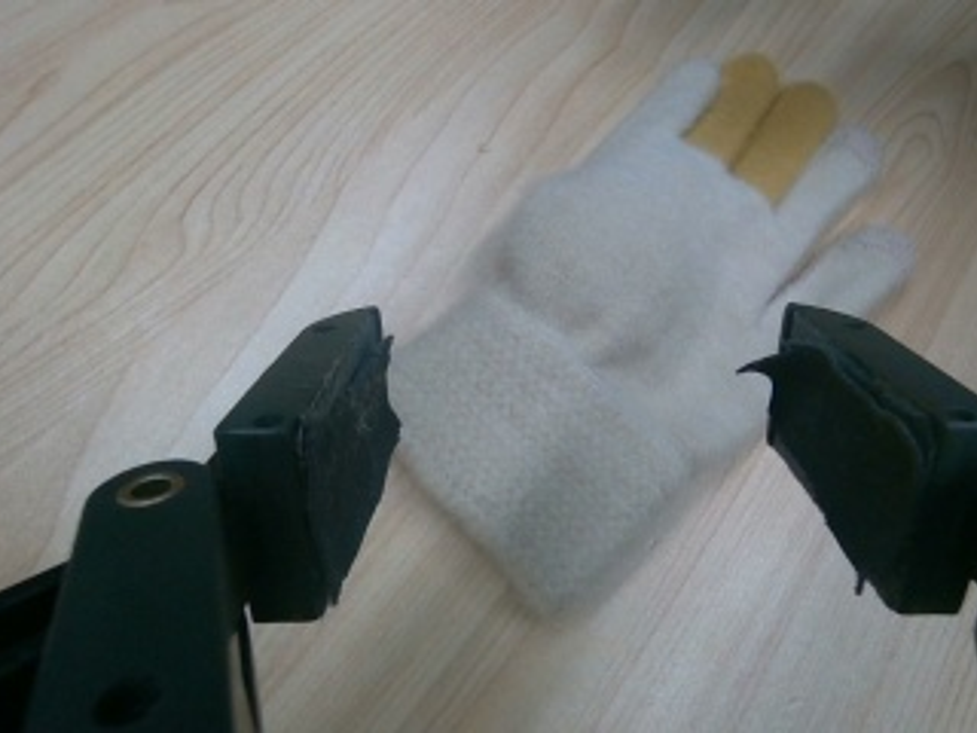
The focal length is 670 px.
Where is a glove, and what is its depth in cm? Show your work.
Pixel: (575, 404)
Edge pixels: (530, 196), (758, 430)
Apparent span = √((758 − 530)² + (430 − 196)²) = 327 px
Real span ≈ 9.0 cm
Depth = focal length × real span ÷ apparent span = 670 × 9.0 ÷ 327 = 18.4 cm
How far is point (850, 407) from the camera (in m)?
0.084
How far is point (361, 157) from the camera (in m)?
0.210
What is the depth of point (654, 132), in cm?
20.8
